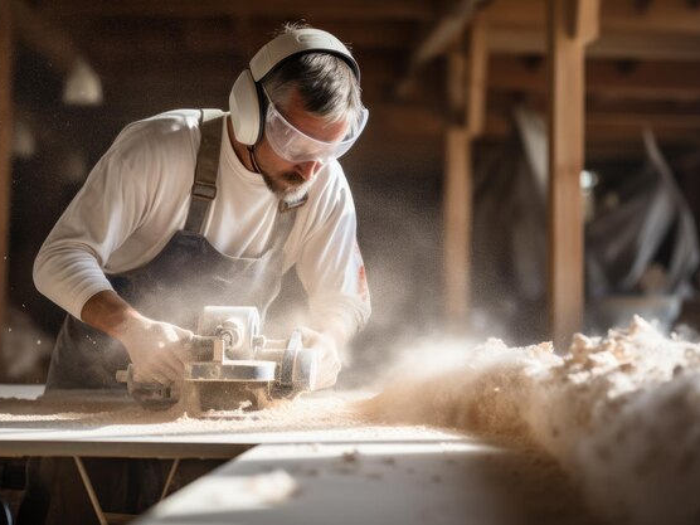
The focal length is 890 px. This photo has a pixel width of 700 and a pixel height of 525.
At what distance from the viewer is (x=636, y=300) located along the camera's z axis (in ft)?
26.5

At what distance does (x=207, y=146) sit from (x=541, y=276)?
224 inches

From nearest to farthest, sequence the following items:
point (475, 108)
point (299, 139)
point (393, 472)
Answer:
point (393, 472), point (299, 139), point (475, 108)

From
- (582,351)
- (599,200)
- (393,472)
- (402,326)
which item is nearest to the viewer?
(393,472)

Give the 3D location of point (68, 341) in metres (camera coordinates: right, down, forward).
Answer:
(-1.03, 0.29, 3.24)

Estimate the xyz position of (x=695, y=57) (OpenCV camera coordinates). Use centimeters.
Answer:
(309, -183, 804)

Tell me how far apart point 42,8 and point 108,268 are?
1.52 m

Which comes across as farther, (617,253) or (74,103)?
(617,253)

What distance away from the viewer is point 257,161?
2966 mm

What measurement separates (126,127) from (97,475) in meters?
1.29

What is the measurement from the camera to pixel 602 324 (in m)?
8.29

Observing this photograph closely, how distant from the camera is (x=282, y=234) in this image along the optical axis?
3213mm

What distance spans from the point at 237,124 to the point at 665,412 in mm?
1679

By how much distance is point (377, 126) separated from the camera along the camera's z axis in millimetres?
7904

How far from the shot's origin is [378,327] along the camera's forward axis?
384cm

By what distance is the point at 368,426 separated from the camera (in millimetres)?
2476

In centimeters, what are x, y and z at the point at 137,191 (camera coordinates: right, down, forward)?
(-71, -24, 297)

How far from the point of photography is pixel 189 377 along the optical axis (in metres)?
2.46

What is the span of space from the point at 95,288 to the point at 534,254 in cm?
591

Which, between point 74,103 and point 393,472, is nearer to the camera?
point 393,472

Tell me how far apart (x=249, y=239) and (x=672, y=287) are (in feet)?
23.3

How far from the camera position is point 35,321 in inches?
146

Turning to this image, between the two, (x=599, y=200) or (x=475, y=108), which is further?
(x=599, y=200)
